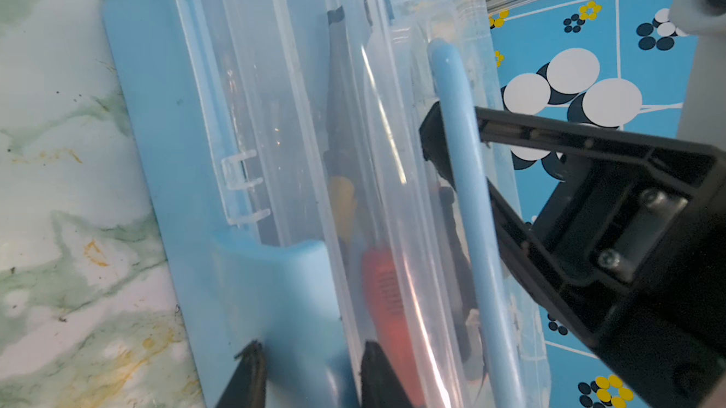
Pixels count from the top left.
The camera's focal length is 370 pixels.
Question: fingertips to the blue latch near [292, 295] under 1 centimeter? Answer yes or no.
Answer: No

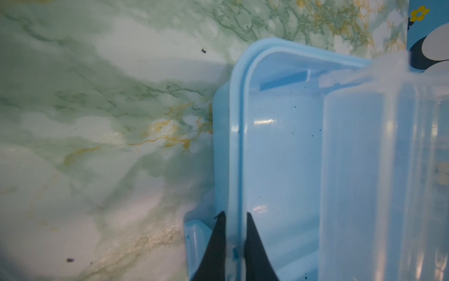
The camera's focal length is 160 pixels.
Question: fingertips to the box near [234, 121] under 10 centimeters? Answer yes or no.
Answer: Yes

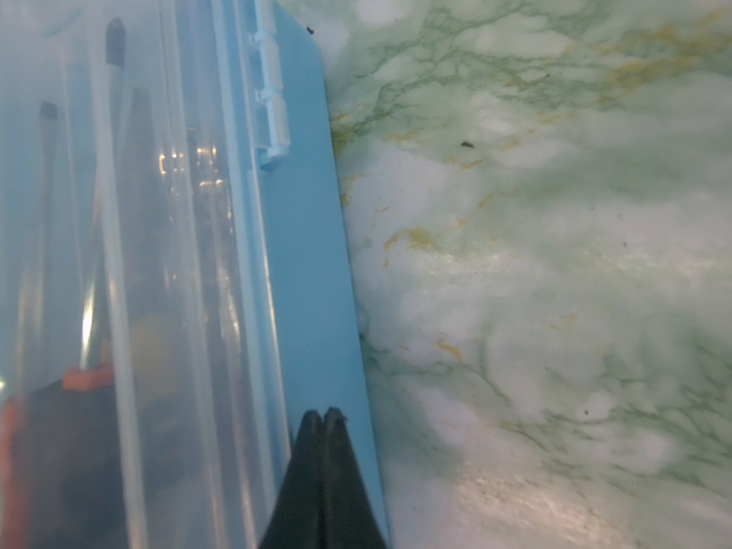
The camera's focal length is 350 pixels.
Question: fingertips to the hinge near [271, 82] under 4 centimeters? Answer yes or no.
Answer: No

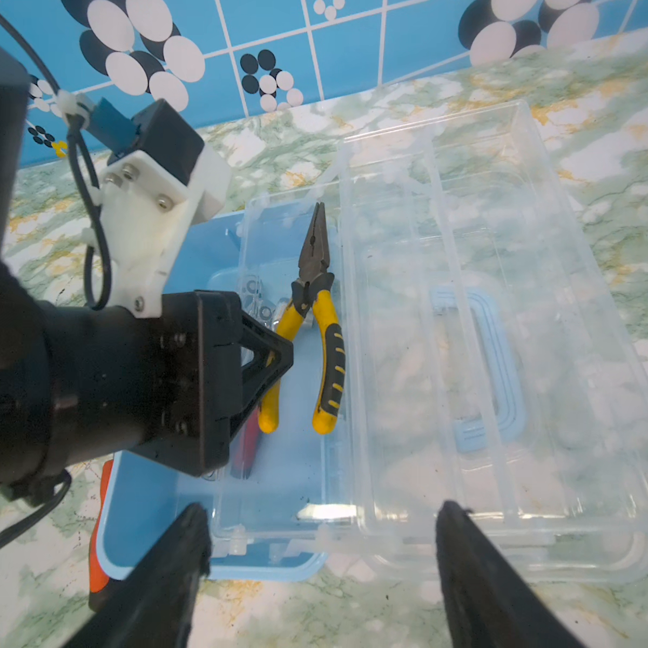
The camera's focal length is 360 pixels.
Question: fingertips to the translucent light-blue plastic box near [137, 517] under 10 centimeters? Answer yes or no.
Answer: No

